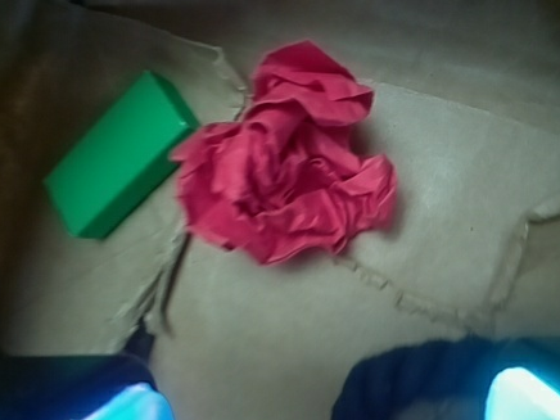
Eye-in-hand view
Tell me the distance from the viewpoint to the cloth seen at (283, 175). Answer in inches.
about 4 in
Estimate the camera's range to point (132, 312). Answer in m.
about 0.15 m
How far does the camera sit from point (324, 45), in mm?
about 152 mm
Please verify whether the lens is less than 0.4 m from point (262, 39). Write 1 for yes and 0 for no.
1
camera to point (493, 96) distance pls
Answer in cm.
about 13 cm
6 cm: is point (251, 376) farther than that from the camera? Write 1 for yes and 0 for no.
1
